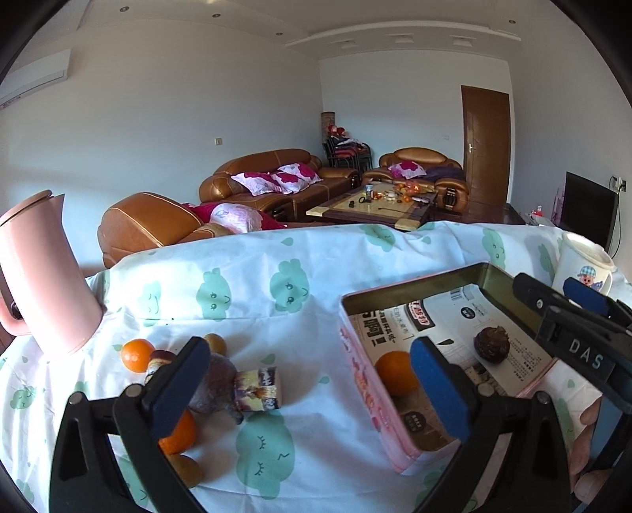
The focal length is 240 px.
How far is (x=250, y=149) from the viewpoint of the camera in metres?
2.827

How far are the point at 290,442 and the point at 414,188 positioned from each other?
2154 mm

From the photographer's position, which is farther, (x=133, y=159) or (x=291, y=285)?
(x=133, y=159)

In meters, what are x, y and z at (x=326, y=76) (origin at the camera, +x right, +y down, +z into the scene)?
(0.345, -3.720, 3.544)

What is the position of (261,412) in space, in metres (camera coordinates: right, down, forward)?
(-0.036, 0.108, 0.158)

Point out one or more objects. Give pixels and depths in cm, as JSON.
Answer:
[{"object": "round orange fruit", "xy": [395, 373], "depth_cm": 15.1}]

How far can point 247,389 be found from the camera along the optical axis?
0.150m

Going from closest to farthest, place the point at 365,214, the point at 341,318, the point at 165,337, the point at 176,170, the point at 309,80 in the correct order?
1. the point at 341,318
2. the point at 165,337
3. the point at 365,214
4. the point at 176,170
5. the point at 309,80

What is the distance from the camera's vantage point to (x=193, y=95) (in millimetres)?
1904

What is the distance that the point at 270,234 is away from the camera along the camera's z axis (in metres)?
0.294

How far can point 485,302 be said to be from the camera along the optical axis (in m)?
0.236

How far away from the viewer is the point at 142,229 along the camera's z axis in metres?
0.925

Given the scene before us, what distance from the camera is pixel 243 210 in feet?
4.350

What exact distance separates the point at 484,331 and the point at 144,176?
8.308 ft

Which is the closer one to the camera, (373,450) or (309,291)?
(373,450)

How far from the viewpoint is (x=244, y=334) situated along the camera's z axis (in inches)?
9.40

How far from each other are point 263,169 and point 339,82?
2700 millimetres

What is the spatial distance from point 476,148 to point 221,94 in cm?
396.8
